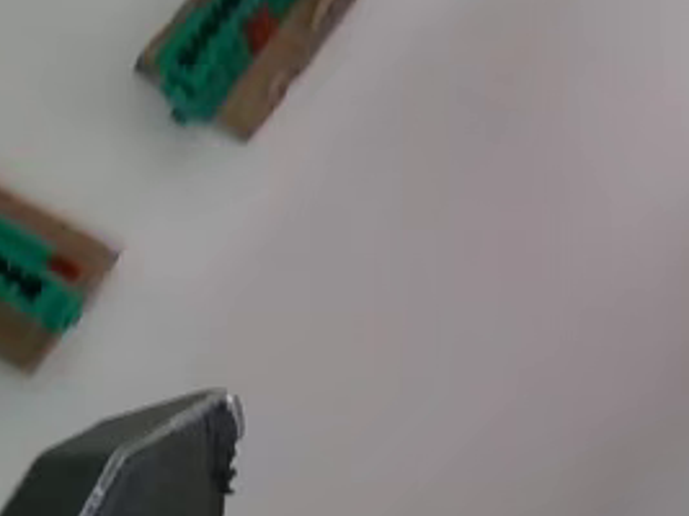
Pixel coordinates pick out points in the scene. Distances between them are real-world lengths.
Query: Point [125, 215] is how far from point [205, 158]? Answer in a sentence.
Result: It comes to 1.9 cm.
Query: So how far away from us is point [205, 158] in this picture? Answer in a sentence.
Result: It's about 21.0 cm away.
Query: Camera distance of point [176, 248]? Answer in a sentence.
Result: I'd say 20.3 cm.
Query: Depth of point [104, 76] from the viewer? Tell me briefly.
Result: Maybe 21.9 cm.
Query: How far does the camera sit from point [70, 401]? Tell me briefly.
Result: Close to 19.4 cm.
